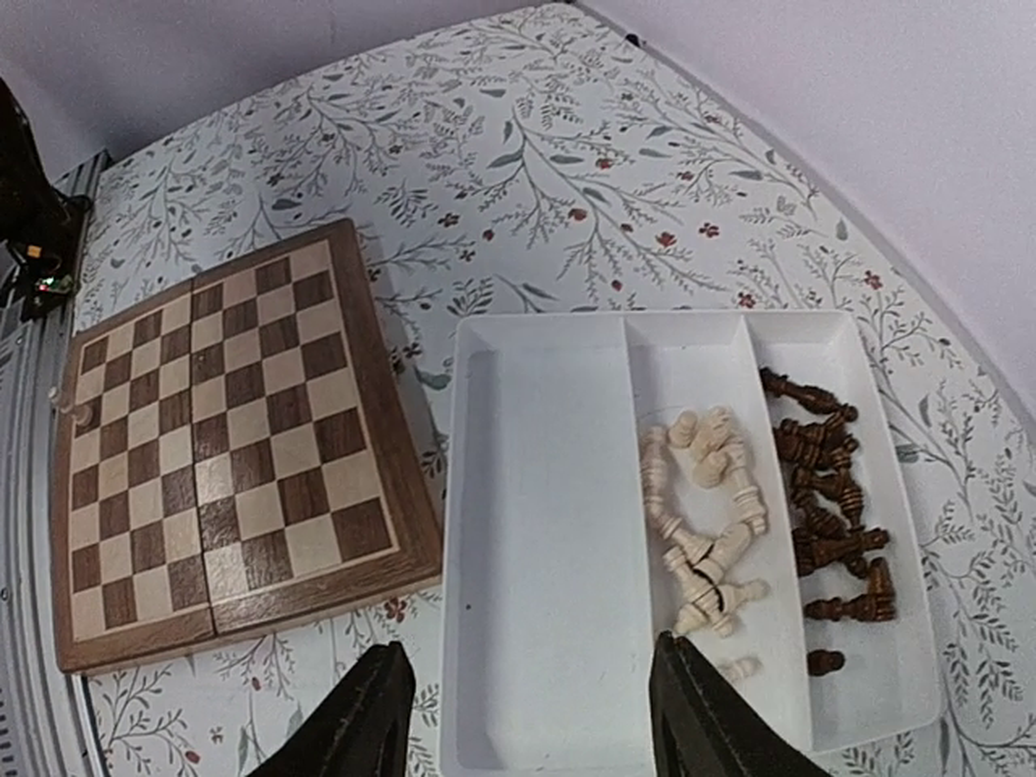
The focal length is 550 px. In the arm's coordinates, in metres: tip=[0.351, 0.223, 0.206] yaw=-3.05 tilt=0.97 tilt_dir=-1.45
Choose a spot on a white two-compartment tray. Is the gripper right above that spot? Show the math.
White two-compartment tray: pixel (559, 586)
Where the gripper would land: (546, 674)
Error right in the picture ≈ 0.008 m
Error up in the picture ≈ 0.048 m
Picture right, in the arm's axes = (cos(yaw), sin(yaw)) = (cos(-3.05), sin(-3.05)) = (-0.996, -0.091)
Picture up, in the arm's axes = (-sin(yaw), cos(yaw)) = (0.091, -0.996)
Move = error right × picture right + error up × picture up = 0.008 × (-0.996, -0.091) + 0.048 × (0.091, -0.996) = (-0.004, -0.049) m
New position = tip + move = (0.351, 0.223) + (-0.004, -0.049) = (0.347, 0.174) m
Distance to move = √((-0.004)² + (-0.049)²) = 0.049 m
Lined up (within 0.02 m)? 0.049 ≥ 0.02, so no
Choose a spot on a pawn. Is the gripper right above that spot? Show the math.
Pawn: pixel (682, 433)
Where the gripper would land: (546, 674)
Error right in the picture ≈ 0.087 m
Error up in the picture ≈ 0.134 m
Picture right, in the arm's axes = (cos(yaw), sin(yaw)) = (cos(-3.05), sin(-3.05)) = (-0.996, -0.091)
Picture up, in the arm's axes = (-sin(yaw), cos(yaw)) = (0.091, -0.996)
Move = error right × picture right + error up × picture up = 0.087 × (-0.996, -0.091) + 0.134 × (0.091, -0.996) = (-0.074, -0.141) m
New position = tip + move = (0.351, 0.223) + (-0.074, -0.141) = (0.277, 0.082) m
Distance to move = √((-0.074)² + (-0.141)²) = 0.159 m
Lined up (within 0.02 m)? 0.159 ≥ 0.02, so no
